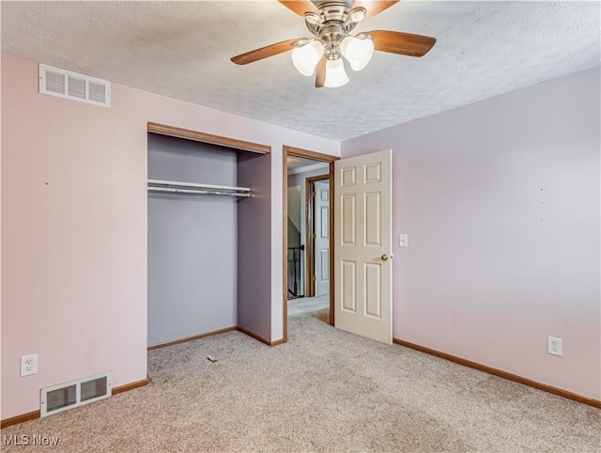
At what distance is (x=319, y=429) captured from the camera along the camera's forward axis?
6.20 ft

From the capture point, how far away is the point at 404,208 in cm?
323

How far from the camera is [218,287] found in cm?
364

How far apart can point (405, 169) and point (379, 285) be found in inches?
47.9

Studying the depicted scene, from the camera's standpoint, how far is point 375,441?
70.0 inches

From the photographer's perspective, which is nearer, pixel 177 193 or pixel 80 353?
pixel 80 353

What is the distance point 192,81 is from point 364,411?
99.7 inches

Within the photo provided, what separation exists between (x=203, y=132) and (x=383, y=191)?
6.03ft

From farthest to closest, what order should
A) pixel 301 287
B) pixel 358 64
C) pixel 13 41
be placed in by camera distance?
pixel 301 287, pixel 13 41, pixel 358 64

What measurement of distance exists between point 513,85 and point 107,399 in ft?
12.1

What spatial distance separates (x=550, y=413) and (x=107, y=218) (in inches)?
127

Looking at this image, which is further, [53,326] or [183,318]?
[183,318]

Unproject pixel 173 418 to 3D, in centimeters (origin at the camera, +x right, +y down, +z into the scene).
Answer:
(-79, 119, 199)

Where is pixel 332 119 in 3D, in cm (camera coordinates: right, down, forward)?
(31, -102, 307)

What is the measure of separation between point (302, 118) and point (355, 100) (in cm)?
62

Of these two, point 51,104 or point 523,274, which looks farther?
point 523,274

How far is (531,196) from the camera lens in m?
2.40

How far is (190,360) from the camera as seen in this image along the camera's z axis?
2875mm

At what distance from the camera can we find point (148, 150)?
3.12 metres

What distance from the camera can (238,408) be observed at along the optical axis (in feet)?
6.91

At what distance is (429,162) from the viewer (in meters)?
3.03

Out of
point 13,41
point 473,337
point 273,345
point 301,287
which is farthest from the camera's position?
point 301,287

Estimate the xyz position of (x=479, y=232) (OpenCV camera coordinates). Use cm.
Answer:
(150, 5, 268)
